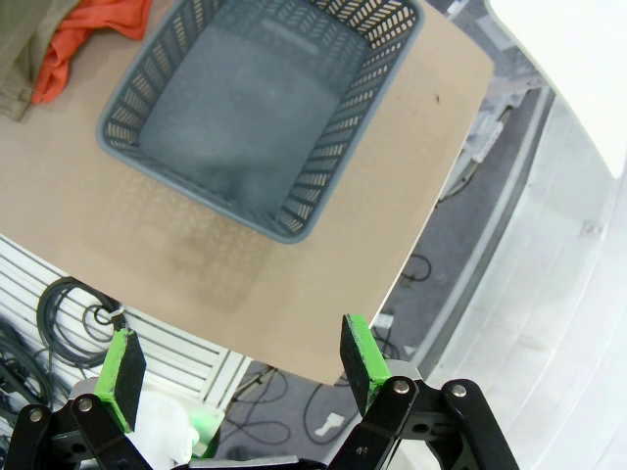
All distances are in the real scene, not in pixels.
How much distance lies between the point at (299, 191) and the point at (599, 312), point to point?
48.7 inches
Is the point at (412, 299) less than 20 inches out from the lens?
nope
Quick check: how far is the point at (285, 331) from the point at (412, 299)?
44.4 inches
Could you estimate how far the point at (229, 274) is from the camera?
18.6 inches
